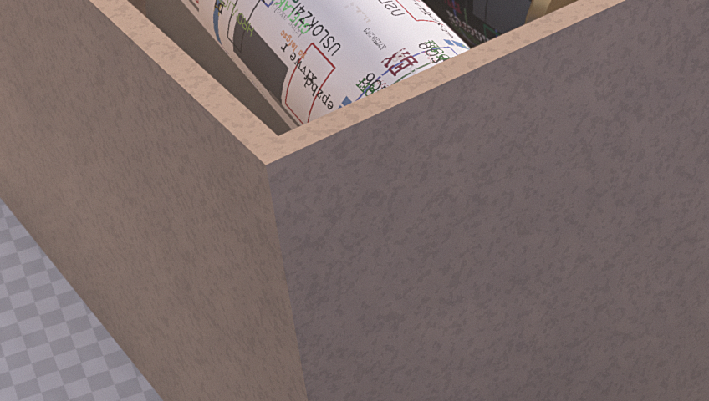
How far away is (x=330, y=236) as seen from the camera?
1.307ft

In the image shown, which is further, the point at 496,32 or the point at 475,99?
the point at 496,32

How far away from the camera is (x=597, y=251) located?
1.499 feet

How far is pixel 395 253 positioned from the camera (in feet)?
1.36

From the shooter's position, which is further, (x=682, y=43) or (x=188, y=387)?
(x=188, y=387)

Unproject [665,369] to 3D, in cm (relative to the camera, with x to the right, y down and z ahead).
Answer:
(9.4, 5.1, 50.2)

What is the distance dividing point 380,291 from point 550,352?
0.239ft

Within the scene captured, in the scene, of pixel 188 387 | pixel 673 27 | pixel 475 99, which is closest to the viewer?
pixel 475 99

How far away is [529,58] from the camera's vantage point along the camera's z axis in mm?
406

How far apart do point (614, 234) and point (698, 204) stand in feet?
0.10

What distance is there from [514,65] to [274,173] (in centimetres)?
6.8

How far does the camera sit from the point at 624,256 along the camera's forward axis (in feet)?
1.52

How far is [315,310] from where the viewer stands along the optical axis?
40.8 centimetres

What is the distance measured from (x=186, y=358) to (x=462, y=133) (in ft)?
0.48

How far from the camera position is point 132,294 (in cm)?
53.9

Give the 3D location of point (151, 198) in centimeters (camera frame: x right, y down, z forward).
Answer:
(-5.7, -0.1, 47.1)

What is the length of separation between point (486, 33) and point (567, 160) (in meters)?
0.23

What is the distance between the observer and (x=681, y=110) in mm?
447

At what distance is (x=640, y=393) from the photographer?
50.2 centimetres

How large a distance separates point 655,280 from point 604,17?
0.10 meters

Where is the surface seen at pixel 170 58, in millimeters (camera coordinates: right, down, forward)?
(-46, -35, 416)

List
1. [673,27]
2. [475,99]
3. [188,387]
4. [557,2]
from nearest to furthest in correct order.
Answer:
[475,99], [673,27], [188,387], [557,2]

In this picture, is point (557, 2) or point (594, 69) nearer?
point (594, 69)
